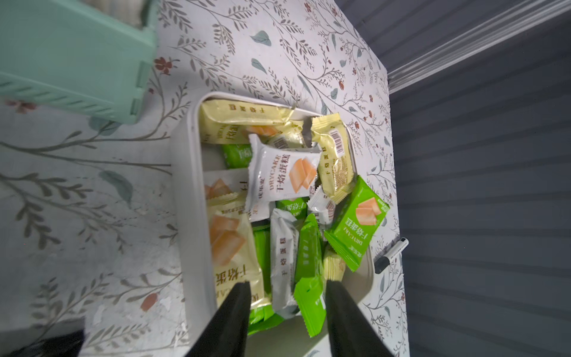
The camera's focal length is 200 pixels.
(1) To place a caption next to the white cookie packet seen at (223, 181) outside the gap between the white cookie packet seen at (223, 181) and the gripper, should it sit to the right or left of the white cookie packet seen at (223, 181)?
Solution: Left
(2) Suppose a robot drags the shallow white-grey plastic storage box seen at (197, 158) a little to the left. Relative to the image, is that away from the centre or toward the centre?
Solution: Away from the centre
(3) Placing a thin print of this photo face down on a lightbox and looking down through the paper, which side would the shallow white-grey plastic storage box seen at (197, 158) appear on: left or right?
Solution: Right
